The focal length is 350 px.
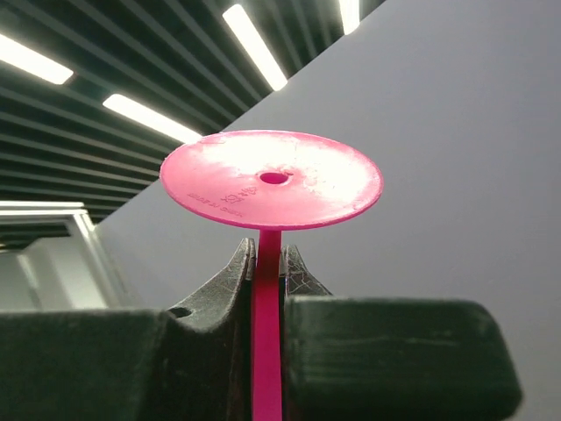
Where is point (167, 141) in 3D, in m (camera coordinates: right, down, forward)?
(-1.086, -0.604, 3.131)

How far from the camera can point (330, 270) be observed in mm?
585

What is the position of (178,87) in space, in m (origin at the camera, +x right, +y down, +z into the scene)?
(-0.812, -0.901, 2.561)

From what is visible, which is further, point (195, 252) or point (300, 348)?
point (195, 252)

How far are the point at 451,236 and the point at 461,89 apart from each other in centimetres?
22.6

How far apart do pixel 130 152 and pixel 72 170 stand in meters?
0.463

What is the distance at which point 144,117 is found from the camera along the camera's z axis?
2.543 meters

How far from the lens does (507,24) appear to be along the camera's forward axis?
0.504 metres

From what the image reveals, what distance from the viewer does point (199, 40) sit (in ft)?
7.453

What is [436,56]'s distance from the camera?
21.11 inches

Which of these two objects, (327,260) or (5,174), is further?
(5,174)

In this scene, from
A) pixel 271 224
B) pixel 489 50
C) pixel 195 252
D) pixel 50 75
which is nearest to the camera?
pixel 271 224

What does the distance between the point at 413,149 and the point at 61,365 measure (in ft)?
1.869

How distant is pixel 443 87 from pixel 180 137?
2.797 m

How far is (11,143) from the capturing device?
220.3 cm

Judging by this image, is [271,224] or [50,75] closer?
[271,224]

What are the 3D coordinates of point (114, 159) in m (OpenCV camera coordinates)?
(-1.480, -0.419, 2.937)

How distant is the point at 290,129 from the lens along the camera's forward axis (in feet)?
2.020

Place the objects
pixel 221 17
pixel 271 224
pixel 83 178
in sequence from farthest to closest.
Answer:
1. pixel 83 178
2. pixel 221 17
3. pixel 271 224

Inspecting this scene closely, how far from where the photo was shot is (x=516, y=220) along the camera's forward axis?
1.633 ft

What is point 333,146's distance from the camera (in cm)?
14.2

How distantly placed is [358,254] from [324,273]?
0.065 metres

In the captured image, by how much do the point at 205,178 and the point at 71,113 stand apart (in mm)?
2547
